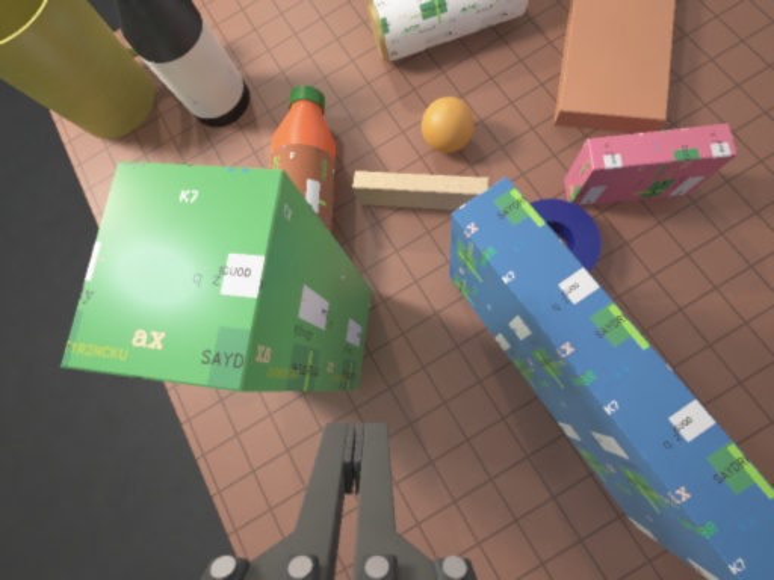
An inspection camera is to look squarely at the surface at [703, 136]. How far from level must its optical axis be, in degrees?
90 deg
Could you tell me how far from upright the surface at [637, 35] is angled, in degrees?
90 deg
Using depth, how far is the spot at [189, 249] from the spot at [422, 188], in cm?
21 centimetres
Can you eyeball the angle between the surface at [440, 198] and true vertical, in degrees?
2 deg
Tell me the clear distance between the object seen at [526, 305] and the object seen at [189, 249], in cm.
6 centimetres
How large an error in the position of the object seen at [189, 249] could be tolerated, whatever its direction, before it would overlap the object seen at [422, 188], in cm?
7 centimetres
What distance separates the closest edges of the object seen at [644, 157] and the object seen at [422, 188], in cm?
6 centimetres
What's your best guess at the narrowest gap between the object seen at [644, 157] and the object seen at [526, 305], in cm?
8 centimetres
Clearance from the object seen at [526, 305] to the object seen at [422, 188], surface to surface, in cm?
4 centimetres
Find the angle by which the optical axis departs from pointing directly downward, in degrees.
15 deg
